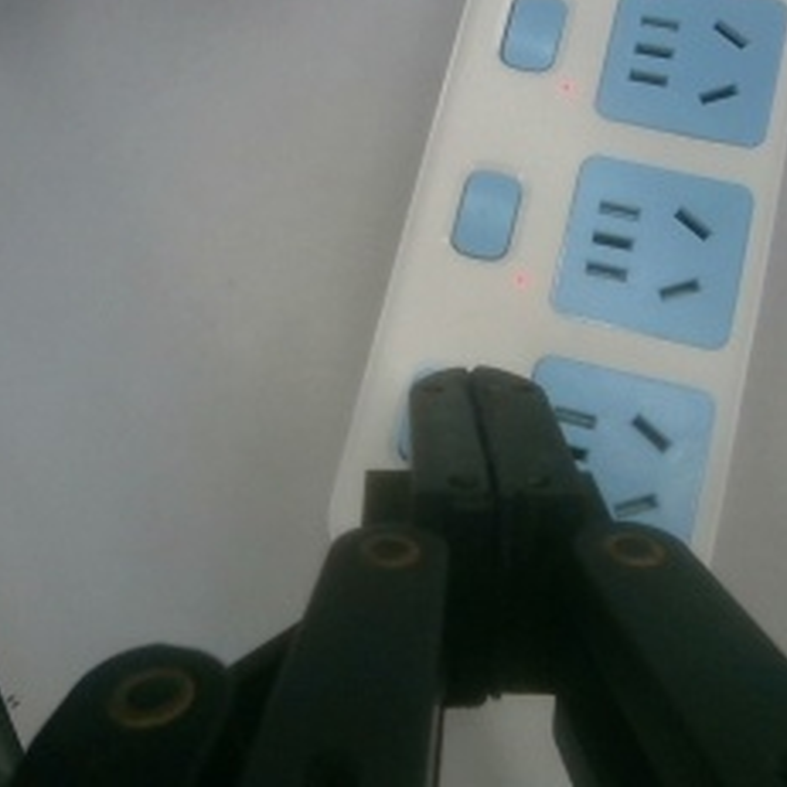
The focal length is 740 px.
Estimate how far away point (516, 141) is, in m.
0.148
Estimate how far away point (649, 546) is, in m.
0.072
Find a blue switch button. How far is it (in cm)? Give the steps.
Pixel: (539, 11)
Edges: (507, 24), (560, 39)
Span in pixels = sqrt((560 - 507)^2 + (39 - 24)^2) = 55 px
Physical span ≈ 1.1 cm
Depth = focal length * physical span / span in pixels = 740 * 1.1 / 55 = 14.8 cm
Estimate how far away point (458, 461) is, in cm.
8.7
